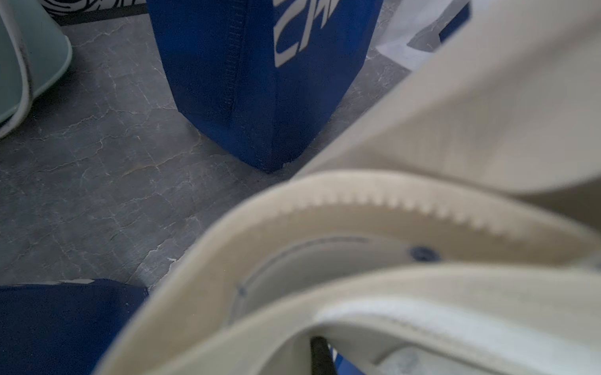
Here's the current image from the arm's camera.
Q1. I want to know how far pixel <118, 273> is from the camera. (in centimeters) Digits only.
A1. 23.6

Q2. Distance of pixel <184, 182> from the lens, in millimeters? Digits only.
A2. 269

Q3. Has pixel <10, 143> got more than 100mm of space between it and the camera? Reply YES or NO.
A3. YES

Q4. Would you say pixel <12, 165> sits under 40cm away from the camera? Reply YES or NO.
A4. YES

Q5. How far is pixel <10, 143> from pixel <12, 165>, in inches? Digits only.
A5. 0.9

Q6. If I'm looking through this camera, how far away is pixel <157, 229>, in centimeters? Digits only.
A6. 25.2

